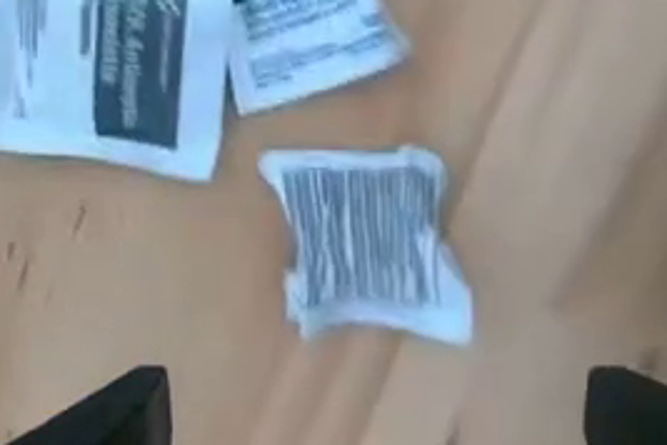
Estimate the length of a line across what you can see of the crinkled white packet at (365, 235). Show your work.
Physical span ≈ 4.2 cm
Endpoints: (363, 152), (369, 322)
Span in pixels = √((369 - 363)² + (322 - 152)²) = 170 px
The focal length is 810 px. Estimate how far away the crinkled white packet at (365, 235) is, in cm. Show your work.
Distance from the camera = focal length · physical span / span in pixels = 810 · 4.2 / 170 = 20.0 cm
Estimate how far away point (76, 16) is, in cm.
18.5
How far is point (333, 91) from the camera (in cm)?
19.4
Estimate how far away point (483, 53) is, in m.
0.192
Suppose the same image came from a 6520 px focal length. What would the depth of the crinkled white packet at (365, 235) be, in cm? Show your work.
Distance from the camera = focal length · physical span / span in pixels = 6520 · 4.2 / 170 = 161.1 cm
